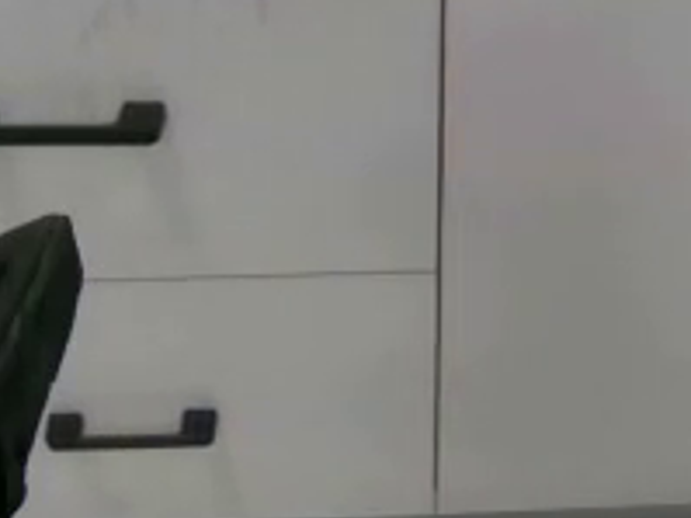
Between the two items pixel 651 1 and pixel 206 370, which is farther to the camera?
pixel 206 370

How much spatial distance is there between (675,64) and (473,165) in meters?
0.110

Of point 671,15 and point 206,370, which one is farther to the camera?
point 206,370

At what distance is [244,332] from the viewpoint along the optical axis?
25.41 inches

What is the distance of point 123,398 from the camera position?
2.227ft

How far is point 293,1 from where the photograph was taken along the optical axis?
524 millimetres

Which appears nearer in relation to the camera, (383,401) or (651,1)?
(651,1)

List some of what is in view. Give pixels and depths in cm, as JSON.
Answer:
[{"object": "low drawers", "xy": [57, 123], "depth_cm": 54.3}]

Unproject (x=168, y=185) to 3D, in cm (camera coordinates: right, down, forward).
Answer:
(-8.9, -3.6, 58.7)

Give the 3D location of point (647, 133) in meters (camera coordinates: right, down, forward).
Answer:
(0.152, -0.063, 0.565)

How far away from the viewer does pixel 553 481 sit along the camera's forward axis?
0.728 metres

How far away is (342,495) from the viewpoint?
0.733m

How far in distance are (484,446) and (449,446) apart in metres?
0.022

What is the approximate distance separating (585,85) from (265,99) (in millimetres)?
154

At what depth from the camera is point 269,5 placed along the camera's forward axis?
52.5 cm

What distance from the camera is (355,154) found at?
0.573 m

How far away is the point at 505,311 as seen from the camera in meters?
0.636

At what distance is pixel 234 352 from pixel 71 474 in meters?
0.148
